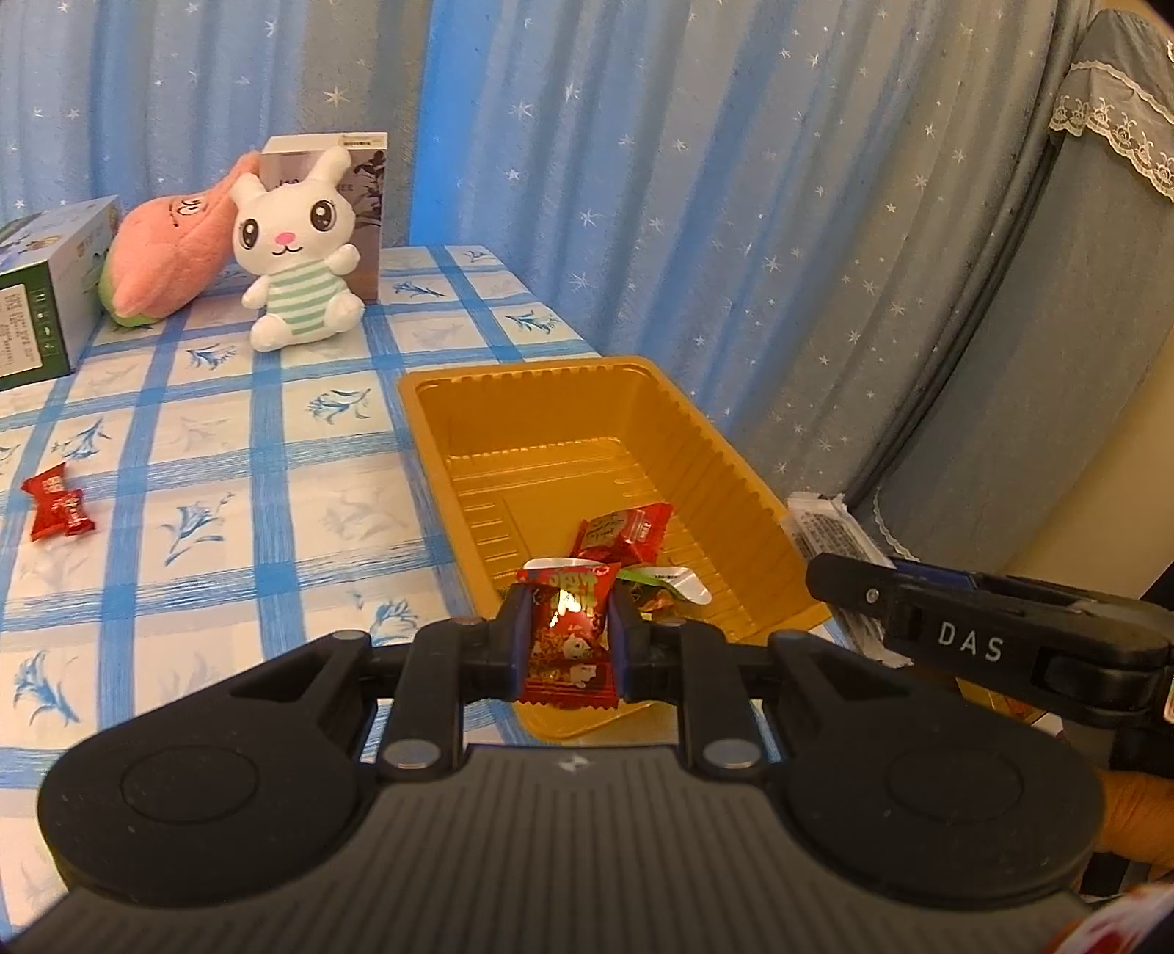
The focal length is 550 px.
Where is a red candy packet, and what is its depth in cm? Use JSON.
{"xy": [625, 538], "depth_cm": 33.7}
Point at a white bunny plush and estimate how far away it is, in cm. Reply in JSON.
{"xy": [291, 233], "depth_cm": 42.4}
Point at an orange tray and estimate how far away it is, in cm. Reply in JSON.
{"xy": [532, 448], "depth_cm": 44.8}
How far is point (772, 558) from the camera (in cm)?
34.9
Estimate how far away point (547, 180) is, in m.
0.73
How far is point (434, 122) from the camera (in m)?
0.66
